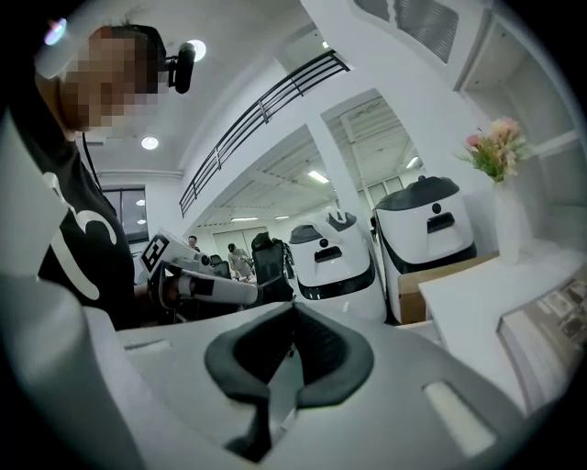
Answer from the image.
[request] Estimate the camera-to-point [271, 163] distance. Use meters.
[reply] 2.7 m
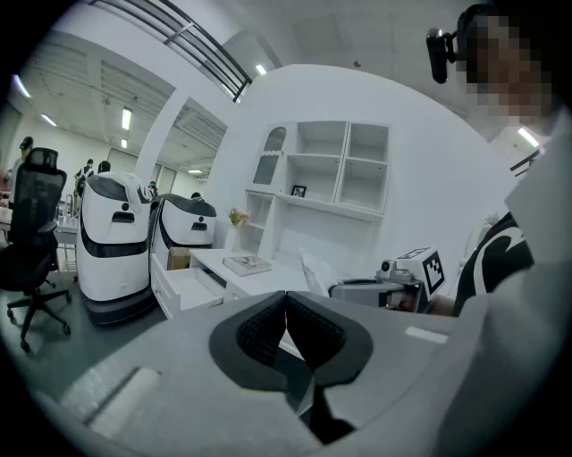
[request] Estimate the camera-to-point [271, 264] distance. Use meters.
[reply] 0.9 m
